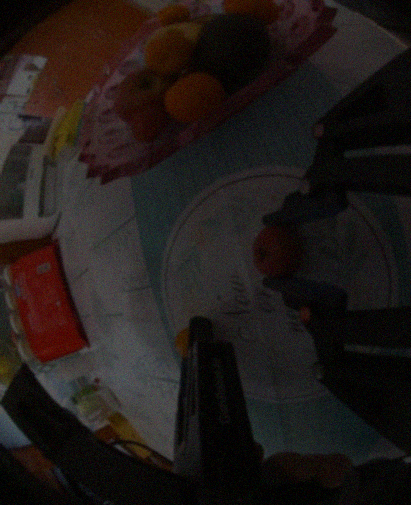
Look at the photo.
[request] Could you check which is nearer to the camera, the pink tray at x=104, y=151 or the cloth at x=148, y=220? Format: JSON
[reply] {"estimate": "pink tray"}
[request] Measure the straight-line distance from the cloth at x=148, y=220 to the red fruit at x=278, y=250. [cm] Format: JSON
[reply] {"estimate_cm": 14.1}
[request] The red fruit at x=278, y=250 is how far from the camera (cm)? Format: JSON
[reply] {"estimate_cm": 10.2}
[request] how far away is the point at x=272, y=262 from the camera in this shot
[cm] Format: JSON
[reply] {"estimate_cm": 10.5}
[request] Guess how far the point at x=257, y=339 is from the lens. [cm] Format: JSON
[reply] {"estimate_cm": 14.2}
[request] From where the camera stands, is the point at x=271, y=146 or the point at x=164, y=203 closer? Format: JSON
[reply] {"estimate": "point at x=271, y=146"}
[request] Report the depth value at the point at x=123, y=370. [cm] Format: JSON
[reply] {"estimate_cm": 27.6}
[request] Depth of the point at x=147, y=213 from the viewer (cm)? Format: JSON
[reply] {"estimate_cm": 19.2}
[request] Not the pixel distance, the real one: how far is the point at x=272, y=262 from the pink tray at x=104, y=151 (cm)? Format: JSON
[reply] {"estimate_cm": 17.6}
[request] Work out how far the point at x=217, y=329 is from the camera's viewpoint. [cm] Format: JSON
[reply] {"estimate_cm": 16.1}
